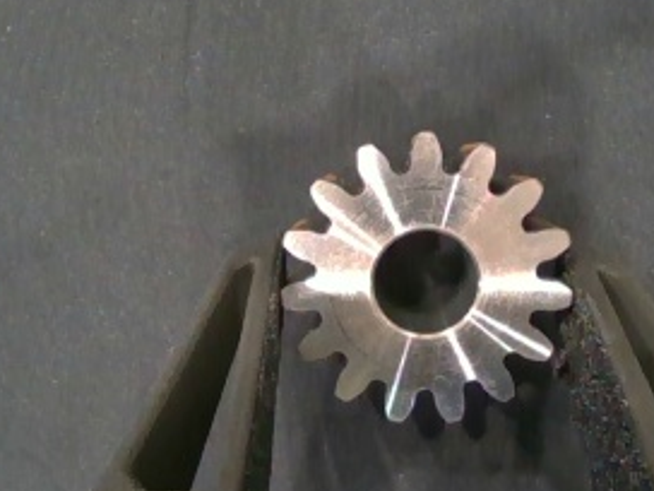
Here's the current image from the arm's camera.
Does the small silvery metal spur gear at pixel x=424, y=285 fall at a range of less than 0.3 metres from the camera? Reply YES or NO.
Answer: YES
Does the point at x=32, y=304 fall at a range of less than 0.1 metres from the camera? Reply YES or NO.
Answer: NO
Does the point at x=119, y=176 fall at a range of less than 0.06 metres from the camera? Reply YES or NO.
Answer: NO
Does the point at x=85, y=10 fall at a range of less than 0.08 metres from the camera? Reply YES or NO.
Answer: NO
